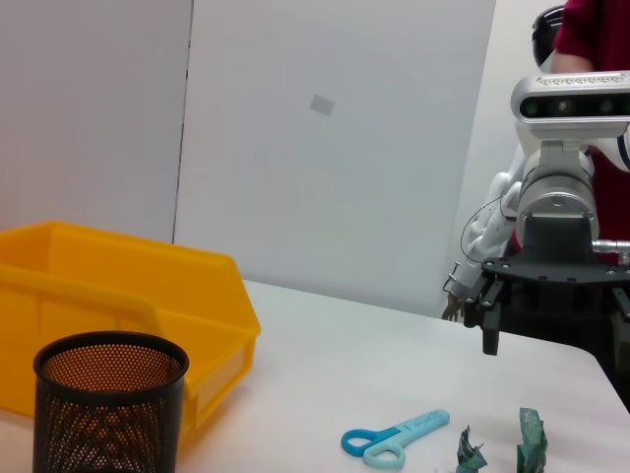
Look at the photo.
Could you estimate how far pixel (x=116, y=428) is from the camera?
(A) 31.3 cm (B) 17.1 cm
(A)
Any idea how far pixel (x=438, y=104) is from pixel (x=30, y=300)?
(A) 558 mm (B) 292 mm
(A)
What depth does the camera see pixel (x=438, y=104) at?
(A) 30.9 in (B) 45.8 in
(A)
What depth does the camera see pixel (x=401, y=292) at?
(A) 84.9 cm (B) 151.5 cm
(A)
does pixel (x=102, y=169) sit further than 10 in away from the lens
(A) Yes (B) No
(A)
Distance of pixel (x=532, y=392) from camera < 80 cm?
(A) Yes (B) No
(A)
